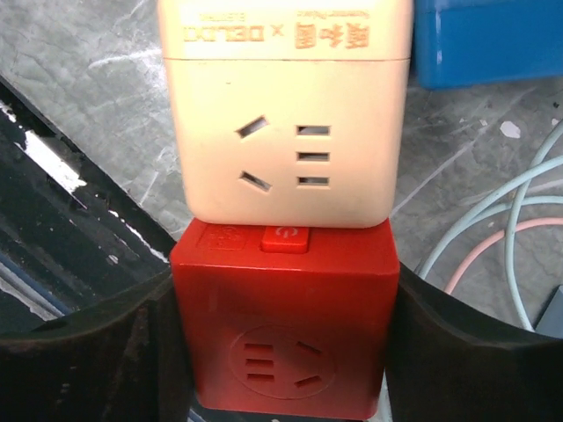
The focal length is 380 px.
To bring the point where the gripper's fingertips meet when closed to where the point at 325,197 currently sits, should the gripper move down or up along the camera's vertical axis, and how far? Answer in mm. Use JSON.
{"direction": "up", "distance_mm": 21}

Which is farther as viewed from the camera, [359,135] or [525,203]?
[525,203]

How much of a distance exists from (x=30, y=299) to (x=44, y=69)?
10.9 cm

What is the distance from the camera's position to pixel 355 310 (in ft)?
0.313

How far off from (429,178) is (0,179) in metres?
0.183

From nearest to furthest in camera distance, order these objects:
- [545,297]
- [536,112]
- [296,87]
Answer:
[296,87] → [536,112] → [545,297]

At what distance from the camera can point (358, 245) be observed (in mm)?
97

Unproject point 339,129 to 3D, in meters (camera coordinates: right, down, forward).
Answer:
(0.013, -0.018, 0.086)

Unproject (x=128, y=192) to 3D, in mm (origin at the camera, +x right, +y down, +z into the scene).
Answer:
(-65, -8, 168)

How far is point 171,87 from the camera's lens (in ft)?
0.290

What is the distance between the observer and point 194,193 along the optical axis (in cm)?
9.9

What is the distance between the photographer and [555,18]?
0.237 ft

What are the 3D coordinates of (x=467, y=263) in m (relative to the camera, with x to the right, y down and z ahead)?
(0.078, 0.022, 0.155)

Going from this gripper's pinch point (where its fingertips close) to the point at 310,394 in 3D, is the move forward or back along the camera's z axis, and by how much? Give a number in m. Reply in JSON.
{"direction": "back", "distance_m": 0.039}

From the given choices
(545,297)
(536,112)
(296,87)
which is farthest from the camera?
(545,297)

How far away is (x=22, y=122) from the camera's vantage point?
0.539 feet

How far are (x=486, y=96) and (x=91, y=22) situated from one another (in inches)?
5.82

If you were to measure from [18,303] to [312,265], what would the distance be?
171 mm

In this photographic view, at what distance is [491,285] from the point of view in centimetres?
15.7

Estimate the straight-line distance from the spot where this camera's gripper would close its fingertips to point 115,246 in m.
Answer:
0.084

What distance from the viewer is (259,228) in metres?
0.103

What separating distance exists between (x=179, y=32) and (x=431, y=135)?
0.323 ft

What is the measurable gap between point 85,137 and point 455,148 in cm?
14.8

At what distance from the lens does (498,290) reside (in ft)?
0.518

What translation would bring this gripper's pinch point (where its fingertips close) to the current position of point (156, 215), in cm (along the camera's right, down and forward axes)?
(-5.9, -1.6, 2.1)

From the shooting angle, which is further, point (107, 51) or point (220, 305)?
point (107, 51)

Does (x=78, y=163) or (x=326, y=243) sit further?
(x=78, y=163)
